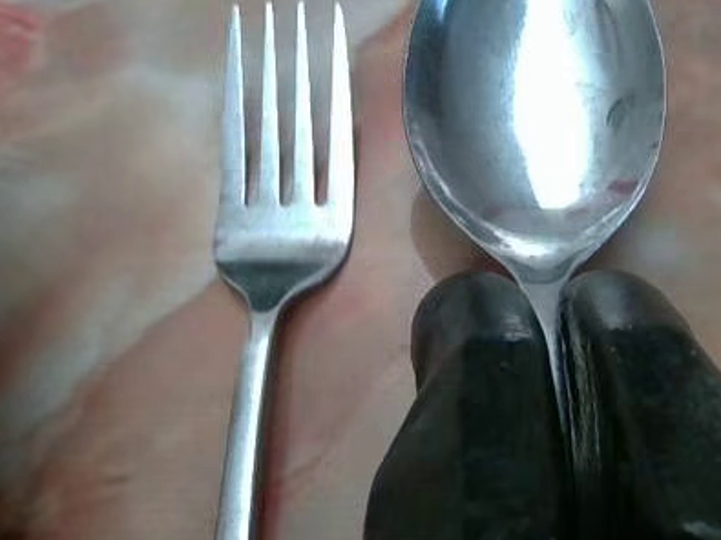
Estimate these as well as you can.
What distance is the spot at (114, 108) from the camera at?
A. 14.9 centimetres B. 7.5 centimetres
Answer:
A
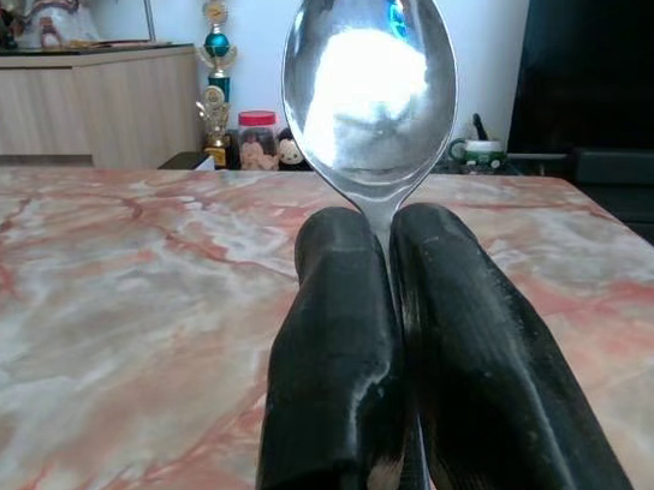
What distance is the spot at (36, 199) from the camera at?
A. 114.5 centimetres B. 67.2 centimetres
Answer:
B
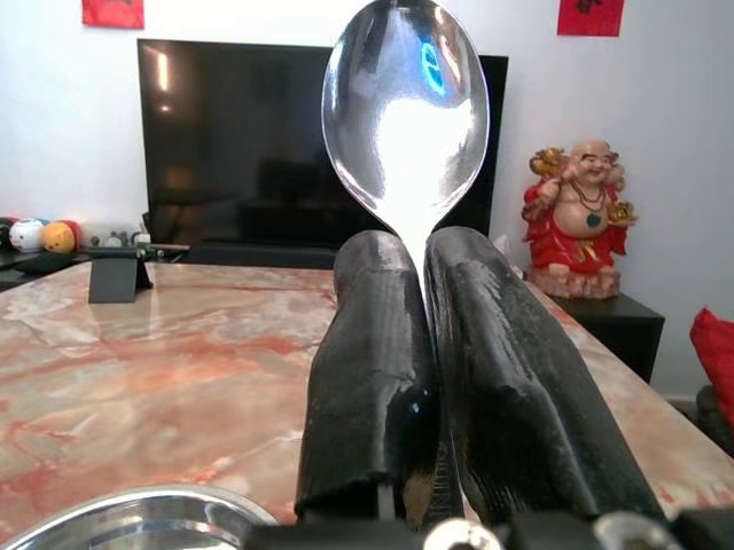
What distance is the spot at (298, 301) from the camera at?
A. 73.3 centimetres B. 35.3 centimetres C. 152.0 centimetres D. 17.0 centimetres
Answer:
A
